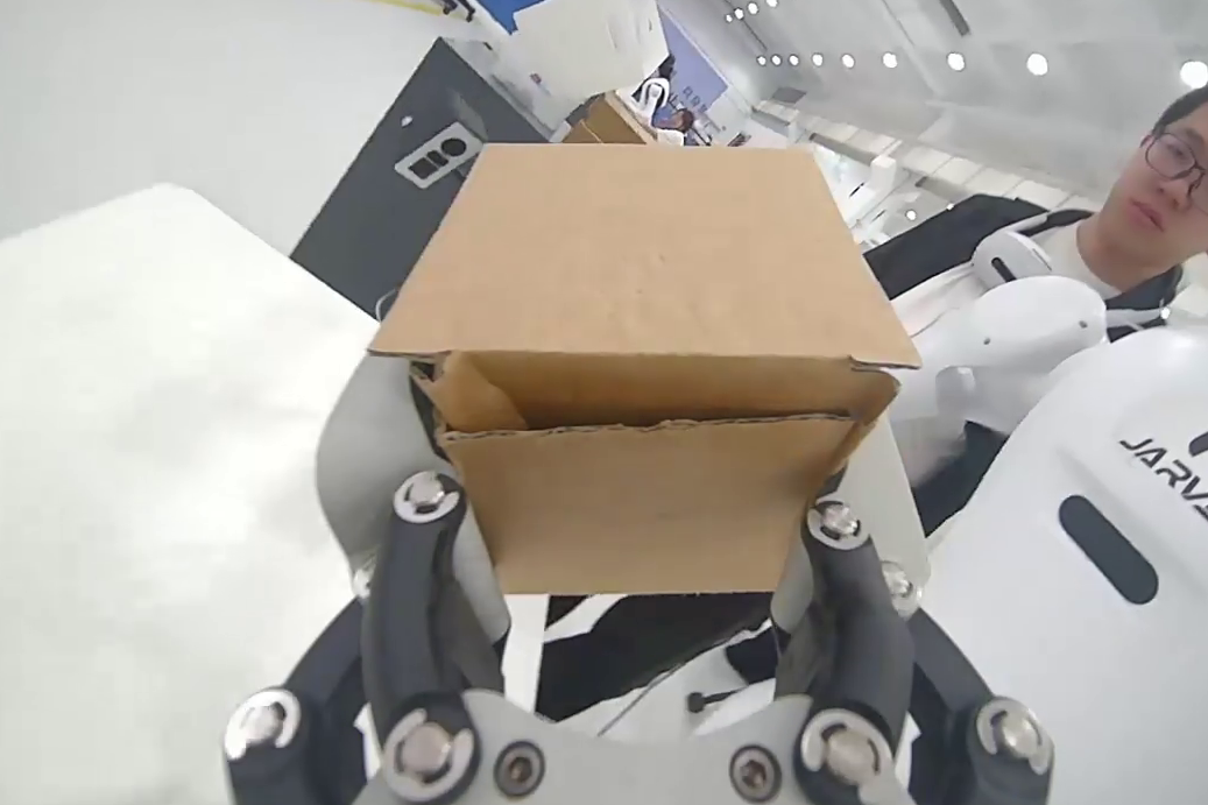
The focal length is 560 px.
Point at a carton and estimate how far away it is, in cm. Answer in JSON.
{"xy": [645, 273], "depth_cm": 9.6}
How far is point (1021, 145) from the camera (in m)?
5.433
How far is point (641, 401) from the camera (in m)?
0.090
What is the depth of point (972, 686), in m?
0.079
